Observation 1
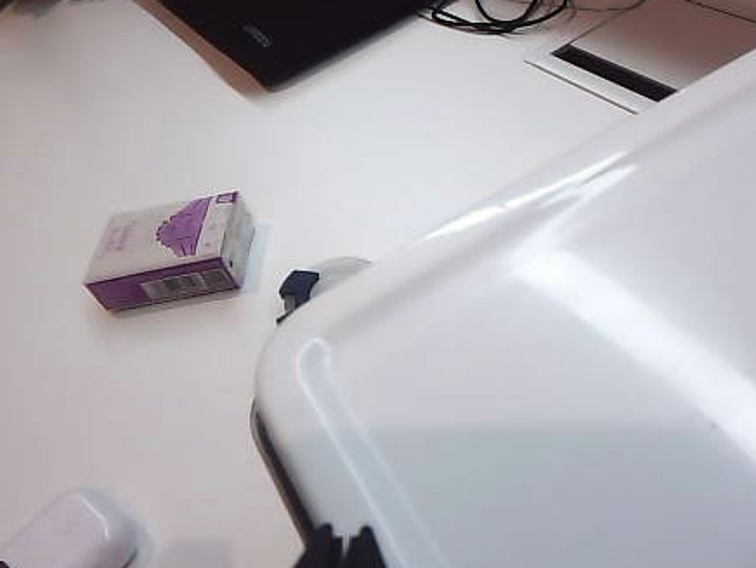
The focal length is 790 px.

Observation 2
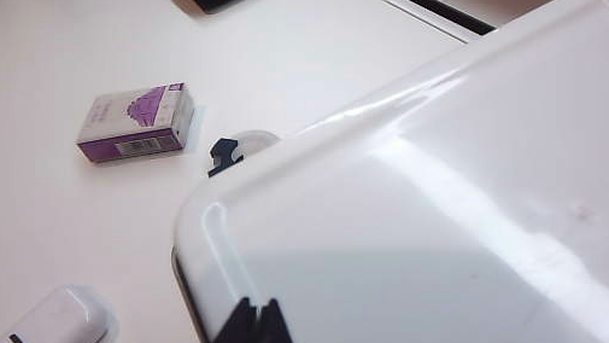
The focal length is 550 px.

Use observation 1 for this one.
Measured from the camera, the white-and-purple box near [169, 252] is 40.2 centimetres away.
